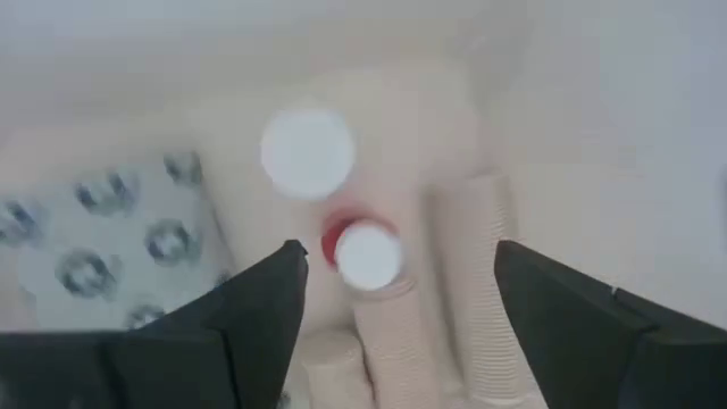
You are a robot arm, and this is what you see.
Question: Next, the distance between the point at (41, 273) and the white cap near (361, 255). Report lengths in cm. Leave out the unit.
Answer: 19.1

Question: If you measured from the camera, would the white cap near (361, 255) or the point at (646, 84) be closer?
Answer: white cap near (361, 255)

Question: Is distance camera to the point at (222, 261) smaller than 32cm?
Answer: Yes

